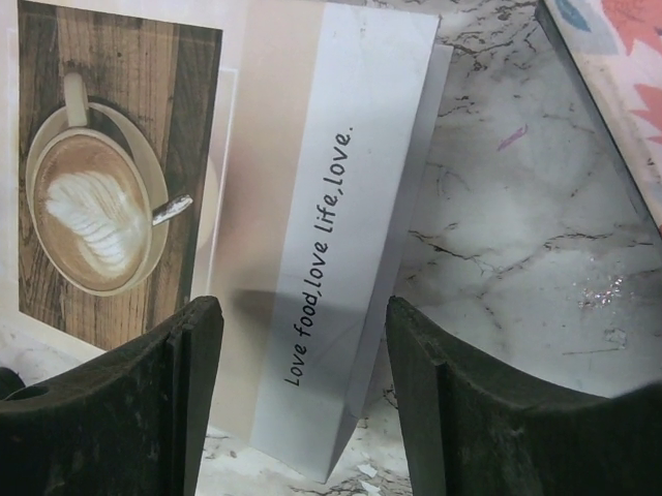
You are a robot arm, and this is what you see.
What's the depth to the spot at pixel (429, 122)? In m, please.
0.161
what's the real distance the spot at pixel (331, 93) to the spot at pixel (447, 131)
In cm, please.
5.1
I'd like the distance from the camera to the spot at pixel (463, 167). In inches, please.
6.3
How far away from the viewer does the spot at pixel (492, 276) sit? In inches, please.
6.5
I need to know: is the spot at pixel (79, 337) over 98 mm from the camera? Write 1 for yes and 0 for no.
1
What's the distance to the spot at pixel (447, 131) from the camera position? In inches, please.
6.3
